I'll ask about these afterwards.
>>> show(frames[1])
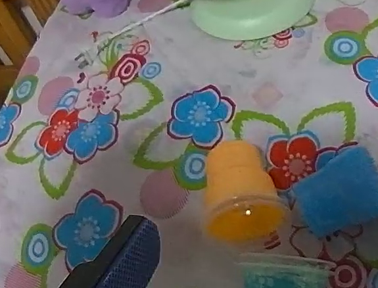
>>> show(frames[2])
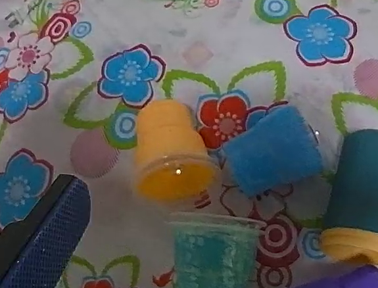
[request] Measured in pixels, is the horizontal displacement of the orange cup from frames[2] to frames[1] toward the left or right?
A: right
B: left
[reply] A: right
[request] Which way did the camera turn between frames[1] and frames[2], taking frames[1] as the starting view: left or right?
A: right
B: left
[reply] A: right
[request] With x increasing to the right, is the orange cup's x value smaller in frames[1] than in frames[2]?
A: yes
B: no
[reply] B: no
